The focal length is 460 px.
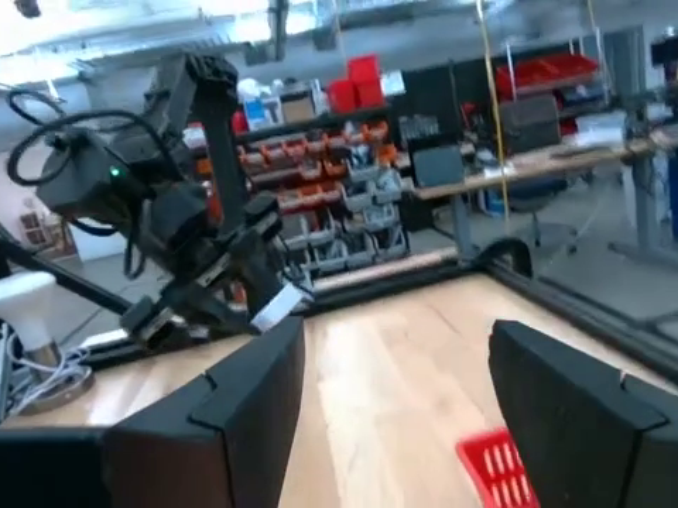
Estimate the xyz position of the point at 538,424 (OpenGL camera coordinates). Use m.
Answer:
(0.036, -0.031, -0.081)

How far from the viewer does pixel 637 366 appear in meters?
0.418

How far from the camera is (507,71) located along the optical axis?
452.0cm

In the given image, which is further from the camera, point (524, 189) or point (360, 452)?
point (524, 189)

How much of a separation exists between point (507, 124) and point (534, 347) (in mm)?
3469

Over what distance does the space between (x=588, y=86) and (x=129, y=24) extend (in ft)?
14.694

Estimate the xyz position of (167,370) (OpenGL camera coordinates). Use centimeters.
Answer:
(-24.2, -16.4, -64.7)

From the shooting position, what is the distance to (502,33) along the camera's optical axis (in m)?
4.925

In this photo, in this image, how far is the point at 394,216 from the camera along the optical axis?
93.81 inches

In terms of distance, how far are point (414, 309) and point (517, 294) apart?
0.147 m

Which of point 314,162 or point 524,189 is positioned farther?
point 524,189

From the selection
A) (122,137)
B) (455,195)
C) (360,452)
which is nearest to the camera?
(360,452)

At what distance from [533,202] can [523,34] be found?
2.818 meters

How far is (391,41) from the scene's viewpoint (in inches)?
193.72

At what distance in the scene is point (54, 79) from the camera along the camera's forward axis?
4.614 m

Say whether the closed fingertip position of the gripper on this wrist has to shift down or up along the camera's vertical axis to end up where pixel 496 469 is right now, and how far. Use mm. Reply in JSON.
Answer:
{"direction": "down", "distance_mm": 122}

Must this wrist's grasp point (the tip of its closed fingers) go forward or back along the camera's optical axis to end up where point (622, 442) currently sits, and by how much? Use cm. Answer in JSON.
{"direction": "back", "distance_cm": 5.0}

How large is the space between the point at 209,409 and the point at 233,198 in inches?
25.51

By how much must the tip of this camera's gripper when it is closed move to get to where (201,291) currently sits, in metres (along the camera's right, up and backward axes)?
(-0.132, -0.013, -0.289)

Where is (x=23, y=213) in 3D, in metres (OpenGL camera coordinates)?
(-3.115, 0.397, -4.554)

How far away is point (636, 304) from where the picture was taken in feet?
7.425

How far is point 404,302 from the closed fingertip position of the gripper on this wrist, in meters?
0.602

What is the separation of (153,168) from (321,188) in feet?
6.288

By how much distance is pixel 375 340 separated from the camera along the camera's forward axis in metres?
0.600

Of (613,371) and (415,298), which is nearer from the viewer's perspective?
(613,371)

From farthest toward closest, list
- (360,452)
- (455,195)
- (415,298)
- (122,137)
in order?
(455,195), (415,298), (122,137), (360,452)

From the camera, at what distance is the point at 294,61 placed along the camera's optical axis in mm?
4874
